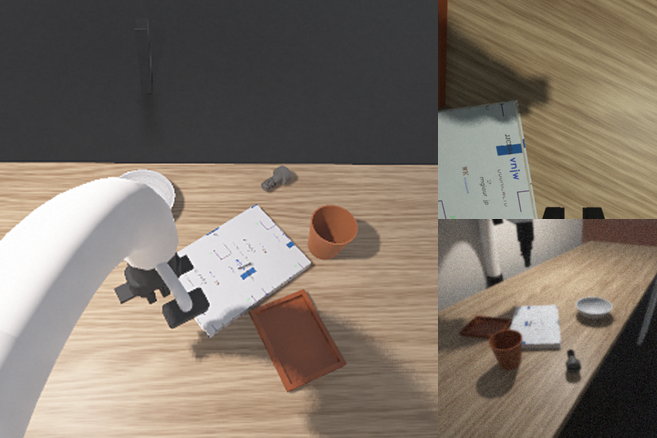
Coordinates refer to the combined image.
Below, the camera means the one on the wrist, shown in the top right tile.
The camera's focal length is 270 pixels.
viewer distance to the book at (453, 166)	12.1 inches.
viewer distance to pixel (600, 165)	12.2 inches.
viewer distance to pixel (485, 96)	12.2 inches.
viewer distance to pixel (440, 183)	12.3 inches.
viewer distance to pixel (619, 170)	12.1 inches.
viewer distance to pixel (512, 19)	11.5 inches.
